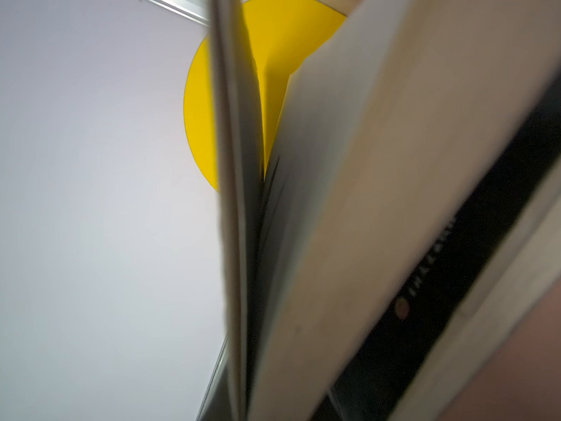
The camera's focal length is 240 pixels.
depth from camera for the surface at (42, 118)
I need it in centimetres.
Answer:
28.6 cm.
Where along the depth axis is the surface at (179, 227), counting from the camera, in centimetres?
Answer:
36.9 cm.
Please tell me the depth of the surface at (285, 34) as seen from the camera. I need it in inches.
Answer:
8.5 in.
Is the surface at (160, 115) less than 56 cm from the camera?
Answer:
Yes.
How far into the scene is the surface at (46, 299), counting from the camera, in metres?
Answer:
0.367 m.
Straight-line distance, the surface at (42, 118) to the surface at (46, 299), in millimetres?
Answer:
270 mm.
